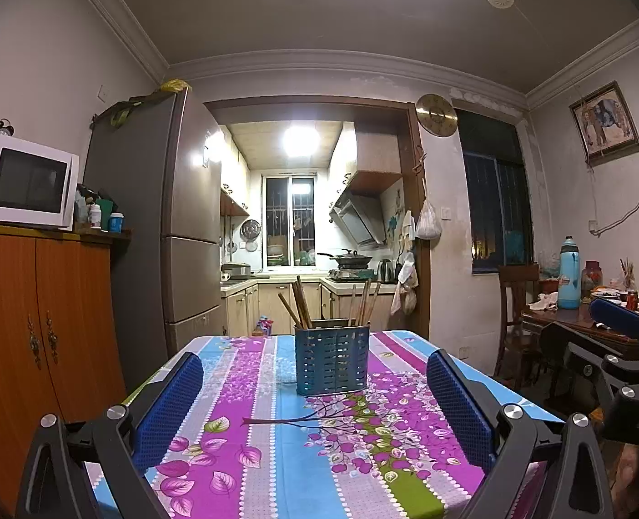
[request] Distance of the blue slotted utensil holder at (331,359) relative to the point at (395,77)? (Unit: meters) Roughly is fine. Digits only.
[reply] 2.1
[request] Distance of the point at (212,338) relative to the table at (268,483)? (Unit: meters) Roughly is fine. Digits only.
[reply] 0.7
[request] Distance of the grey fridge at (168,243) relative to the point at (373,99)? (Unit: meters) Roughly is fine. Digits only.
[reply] 1.6
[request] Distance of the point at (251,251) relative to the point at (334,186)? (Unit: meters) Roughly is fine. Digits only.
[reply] 1.5
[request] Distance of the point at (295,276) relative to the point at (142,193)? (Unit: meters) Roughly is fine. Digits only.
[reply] 2.6
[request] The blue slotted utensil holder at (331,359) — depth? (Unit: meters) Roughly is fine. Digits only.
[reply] 0.5
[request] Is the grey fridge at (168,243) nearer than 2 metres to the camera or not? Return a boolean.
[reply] True
